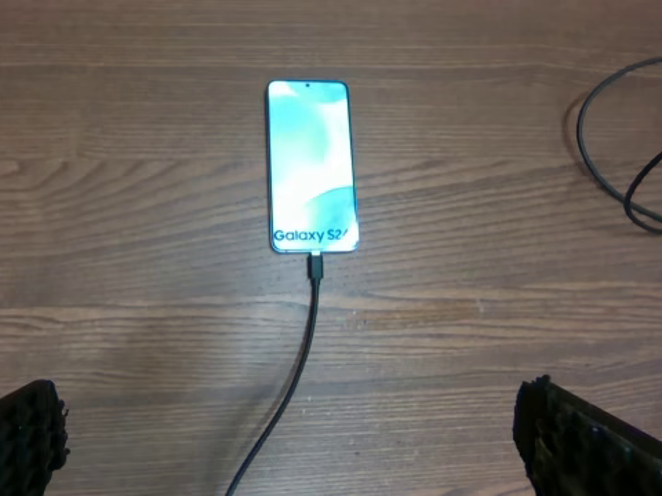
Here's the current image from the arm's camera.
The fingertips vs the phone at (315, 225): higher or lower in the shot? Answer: lower
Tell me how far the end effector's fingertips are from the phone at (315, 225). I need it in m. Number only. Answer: 0.295
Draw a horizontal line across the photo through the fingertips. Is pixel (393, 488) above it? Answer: no
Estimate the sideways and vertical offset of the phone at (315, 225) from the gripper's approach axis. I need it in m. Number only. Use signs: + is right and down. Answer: [0.029, 0.078]
